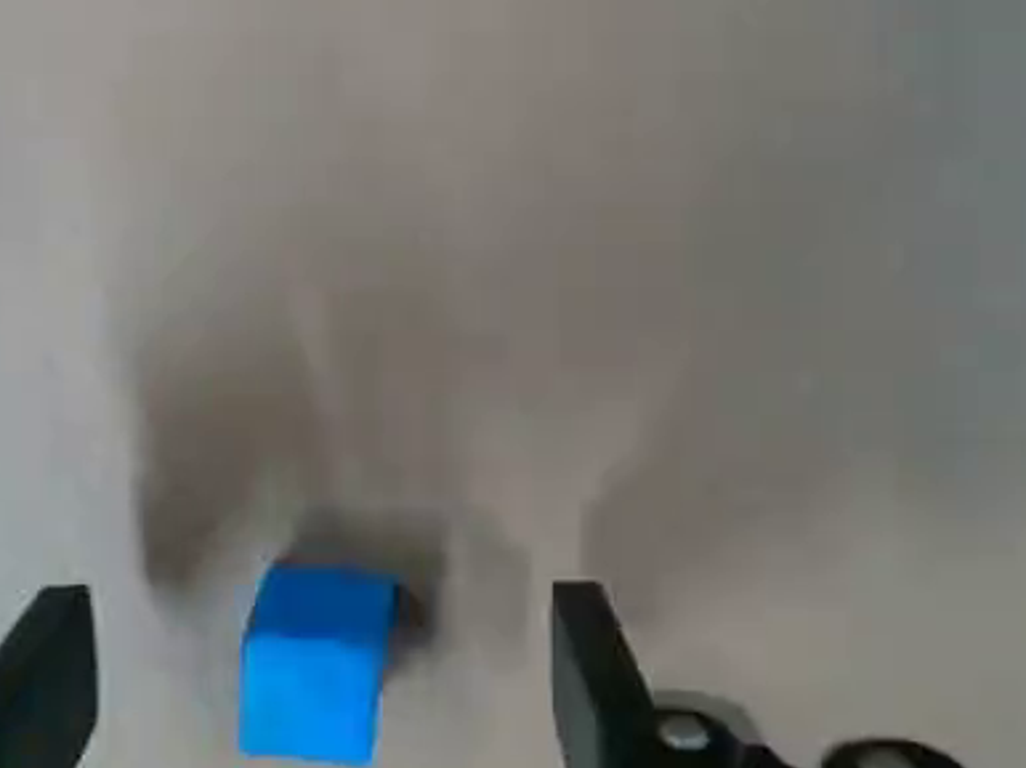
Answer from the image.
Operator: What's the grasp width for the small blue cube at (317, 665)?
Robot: 2.0 centimeters.
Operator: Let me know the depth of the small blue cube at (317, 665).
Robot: 13.6 centimeters.
